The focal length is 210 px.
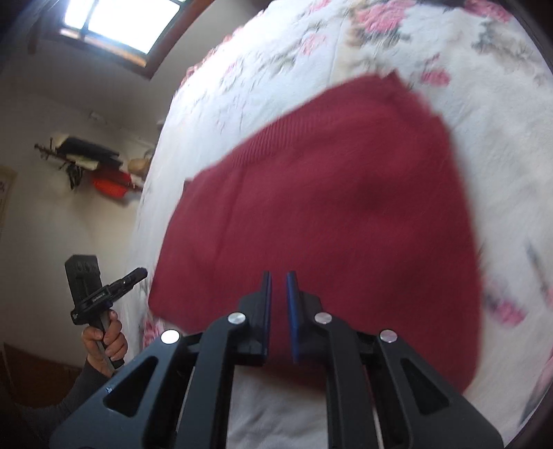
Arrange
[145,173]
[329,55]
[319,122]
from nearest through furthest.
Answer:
[319,122]
[329,55]
[145,173]

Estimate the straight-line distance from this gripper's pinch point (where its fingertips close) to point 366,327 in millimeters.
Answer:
71

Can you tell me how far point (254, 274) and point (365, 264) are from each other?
11.5 cm

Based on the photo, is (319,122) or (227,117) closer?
(319,122)

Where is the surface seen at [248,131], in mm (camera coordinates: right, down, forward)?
(-56, -180, 374)

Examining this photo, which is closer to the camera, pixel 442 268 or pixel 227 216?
pixel 442 268

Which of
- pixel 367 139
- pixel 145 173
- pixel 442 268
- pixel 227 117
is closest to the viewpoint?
pixel 442 268

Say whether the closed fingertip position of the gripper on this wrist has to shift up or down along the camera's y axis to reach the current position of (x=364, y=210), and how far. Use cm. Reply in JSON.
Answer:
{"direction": "up", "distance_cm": 4.9}

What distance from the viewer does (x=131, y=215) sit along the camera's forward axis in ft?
6.63

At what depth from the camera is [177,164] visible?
61.0 cm

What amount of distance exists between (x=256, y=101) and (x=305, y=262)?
0.37 metres

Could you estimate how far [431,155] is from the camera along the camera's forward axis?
5.06 inches

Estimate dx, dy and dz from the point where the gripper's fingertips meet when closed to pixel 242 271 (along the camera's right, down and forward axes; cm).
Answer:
(-4.1, 1.4, 10.0)

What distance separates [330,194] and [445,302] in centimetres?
13.1

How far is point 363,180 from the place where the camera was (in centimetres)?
16.3

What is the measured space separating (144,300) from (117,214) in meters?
2.02

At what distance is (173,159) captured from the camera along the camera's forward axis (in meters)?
0.65

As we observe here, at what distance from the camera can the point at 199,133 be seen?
0.58 m

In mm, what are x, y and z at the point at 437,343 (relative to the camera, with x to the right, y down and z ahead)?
(106, 78, 95)

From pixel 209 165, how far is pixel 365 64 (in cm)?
37.3

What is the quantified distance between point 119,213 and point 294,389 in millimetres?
2519

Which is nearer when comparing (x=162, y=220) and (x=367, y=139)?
(x=367, y=139)

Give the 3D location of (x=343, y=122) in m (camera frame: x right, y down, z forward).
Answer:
(0.069, -0.110, 0.197)

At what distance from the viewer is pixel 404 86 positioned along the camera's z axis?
159mm

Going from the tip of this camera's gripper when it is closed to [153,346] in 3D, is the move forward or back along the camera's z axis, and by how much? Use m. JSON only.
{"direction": "back", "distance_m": 0.072}

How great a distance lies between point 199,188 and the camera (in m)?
0.36

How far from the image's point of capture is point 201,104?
0.67 m
